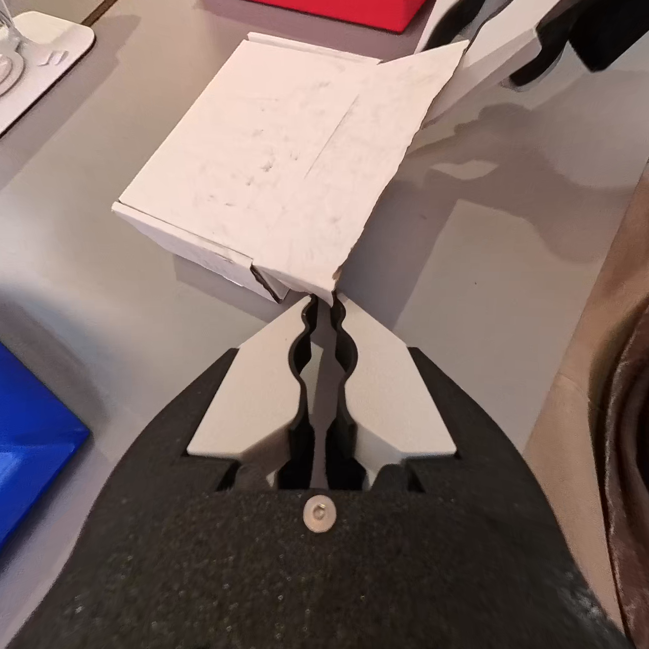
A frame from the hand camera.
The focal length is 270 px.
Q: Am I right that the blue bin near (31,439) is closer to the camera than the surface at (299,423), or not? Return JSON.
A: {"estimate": false}
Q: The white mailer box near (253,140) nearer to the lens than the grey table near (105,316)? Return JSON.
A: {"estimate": true}
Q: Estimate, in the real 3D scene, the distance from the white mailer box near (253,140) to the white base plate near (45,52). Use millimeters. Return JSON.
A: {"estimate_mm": 388}
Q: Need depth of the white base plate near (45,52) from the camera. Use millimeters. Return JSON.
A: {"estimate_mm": 318}
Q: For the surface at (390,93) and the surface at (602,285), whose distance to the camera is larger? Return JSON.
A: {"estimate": "surface at (602,285)"}
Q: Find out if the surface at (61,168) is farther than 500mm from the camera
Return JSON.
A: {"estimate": false}
